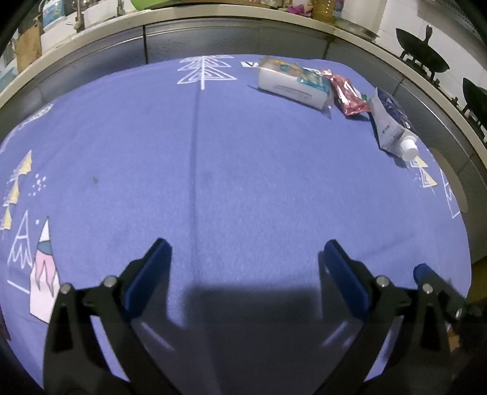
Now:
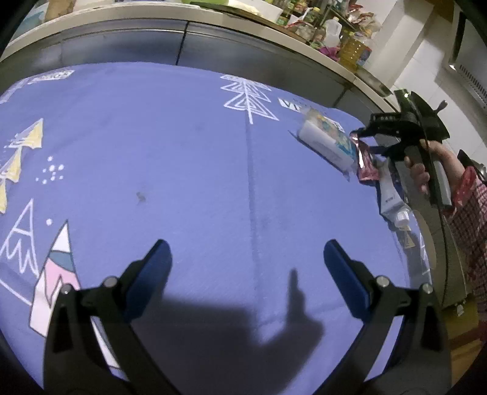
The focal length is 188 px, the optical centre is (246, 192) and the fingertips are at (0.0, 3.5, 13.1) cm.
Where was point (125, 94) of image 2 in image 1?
[90, 107]
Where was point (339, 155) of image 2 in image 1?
[307, 92]
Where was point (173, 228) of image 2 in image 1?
[118, 200]
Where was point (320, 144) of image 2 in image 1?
[282, 87]
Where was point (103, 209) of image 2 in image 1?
[70, 199]
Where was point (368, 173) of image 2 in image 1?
[354, 107]
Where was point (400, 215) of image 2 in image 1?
[404, 145]
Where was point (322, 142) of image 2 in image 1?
[283, 84]
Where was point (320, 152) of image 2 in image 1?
[287, 96]
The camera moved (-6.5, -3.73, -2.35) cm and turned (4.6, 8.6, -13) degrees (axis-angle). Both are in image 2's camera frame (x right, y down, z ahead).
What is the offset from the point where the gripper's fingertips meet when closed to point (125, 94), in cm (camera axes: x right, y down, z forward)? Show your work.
Match in image 1: (90, 107)
Lens distortion: too large to triangulate
Estimated depth ≈ 19.1 cm
Right of the camera ≈ -16.5 cm
Down from the camera ≈ -13.3 cm
From the fingertips = (right, down, depth) - fingertips = (-16.5, -13.3, 19.1) - (0.0, 3.5, 13.1) = (-16.5, -16.8, 6.0) cm
Would the fingertips close on that exact spot? no
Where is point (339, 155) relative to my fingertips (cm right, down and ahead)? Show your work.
Match in image 1: (307, 92)
Lens distortion: large, but it mostly cancels out here
With the camera's turn undone = (307, 92) rotated by (-4.6, -8.6, 13) degrees = (293, 126)
Disparity in x = 293 - 339 = -46 px
Pixels from centre = 293 - 246 = 47 px
Depth = (focal length · move right - pixels from centre · move ahead) / disparity = (188 · (-6.5) - 47 · (-2.35)) / (-46) = (-1222 - (-110.45)) / (-46) = -1111.55 / (-46) = 24.2 cm
Right of the camera ≈ 13.3 cm
Down from the camera ≈ -5.3 cm
From the fingertips = (right, down, depth) - fingertips = (13.3, -5.3, 24.2) - (0.0, 3.5, 13.1) = (13.3, -8.8, 11.1) cm
Would the fingertips close on that exact spot? no
